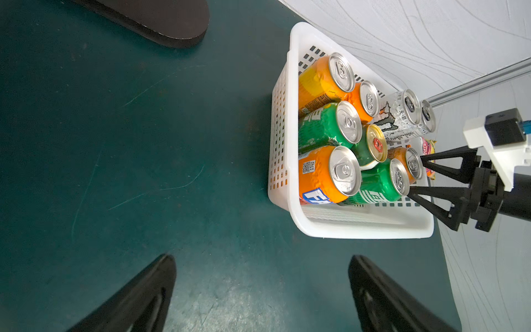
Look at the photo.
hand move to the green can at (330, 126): right: 0.08 meters, up: 0.02 meters, forward: 0.16 meters
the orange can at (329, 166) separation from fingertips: 0.13 meters
